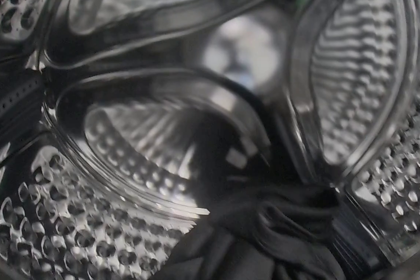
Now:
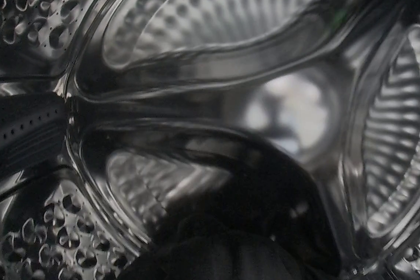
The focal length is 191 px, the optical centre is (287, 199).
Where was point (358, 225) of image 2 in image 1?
[315, 154]
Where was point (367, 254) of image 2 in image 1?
[326, 180]
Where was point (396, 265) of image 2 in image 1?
[355, 190]
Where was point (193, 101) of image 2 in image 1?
[156, 51]
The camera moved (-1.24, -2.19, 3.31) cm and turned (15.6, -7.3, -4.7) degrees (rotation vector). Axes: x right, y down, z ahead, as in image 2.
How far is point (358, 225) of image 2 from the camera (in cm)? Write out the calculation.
In image 1: (315, 154)
Lens distortion: small
Without the rotation = (315, 154) rotated by (-15.6, 7.3, 4.7) degrees = (341, 210)
Shift in x = 341 - 358 = -17 px
Pixels from centre = 341 - 287 = 54 px
Depth = (focal length * move right - pixels from centre * move ahead) / shift = (191 * (-1.24) - 54 * 3.31) / (-17) = (-236.84 - 178.74) / (-17) = -415.58 / (-17) = 24.4 cm
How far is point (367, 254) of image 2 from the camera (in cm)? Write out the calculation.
In image 1: (326, 180)
Lens distortion: too large to triangulate
Depth: about 26.8 cm
